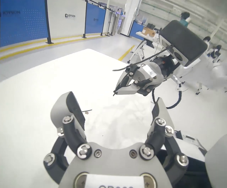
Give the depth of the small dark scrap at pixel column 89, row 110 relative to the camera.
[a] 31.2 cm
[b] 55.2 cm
a
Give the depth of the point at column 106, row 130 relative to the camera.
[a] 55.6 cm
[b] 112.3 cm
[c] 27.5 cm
c
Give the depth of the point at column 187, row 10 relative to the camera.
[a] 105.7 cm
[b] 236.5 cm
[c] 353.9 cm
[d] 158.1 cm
c
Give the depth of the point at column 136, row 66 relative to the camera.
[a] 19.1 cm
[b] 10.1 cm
a
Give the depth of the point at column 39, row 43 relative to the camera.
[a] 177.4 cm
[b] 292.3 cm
a
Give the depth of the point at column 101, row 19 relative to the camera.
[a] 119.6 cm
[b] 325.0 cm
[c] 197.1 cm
b
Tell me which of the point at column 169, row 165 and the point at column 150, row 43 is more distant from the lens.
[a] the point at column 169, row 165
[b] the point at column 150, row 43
b
